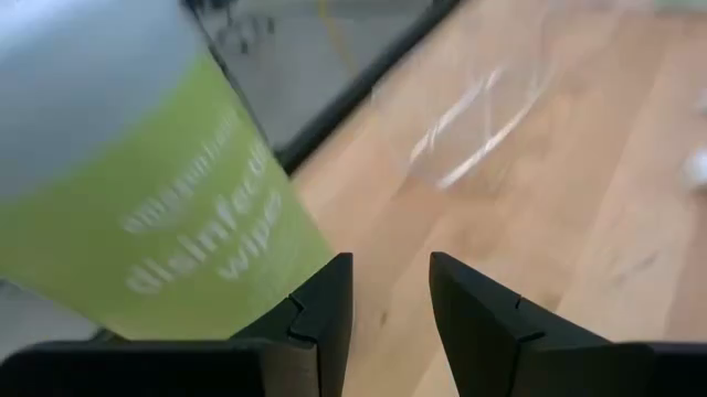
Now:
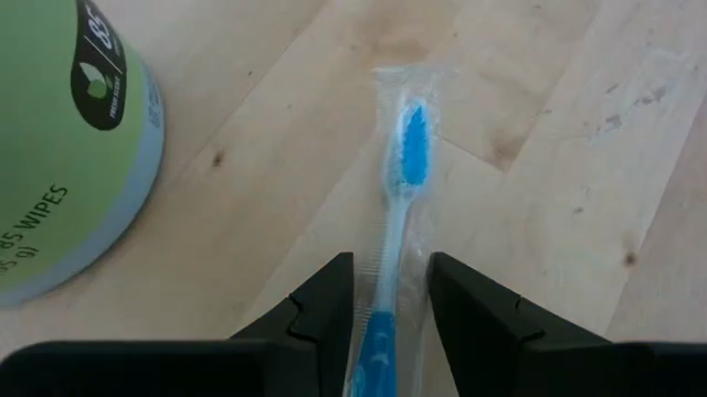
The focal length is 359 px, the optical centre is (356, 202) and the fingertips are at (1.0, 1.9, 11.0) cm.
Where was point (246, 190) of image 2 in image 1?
[400, 336]
